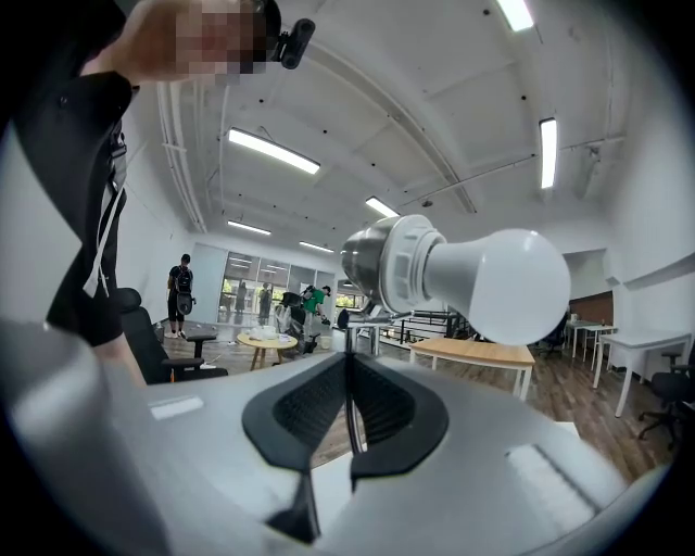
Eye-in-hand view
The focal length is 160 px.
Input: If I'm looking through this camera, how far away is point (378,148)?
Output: 7.4 ft
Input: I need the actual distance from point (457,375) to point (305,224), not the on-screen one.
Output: 19.0 ft
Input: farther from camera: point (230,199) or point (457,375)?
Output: point (230,199)
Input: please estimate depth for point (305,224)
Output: 17.8 ft
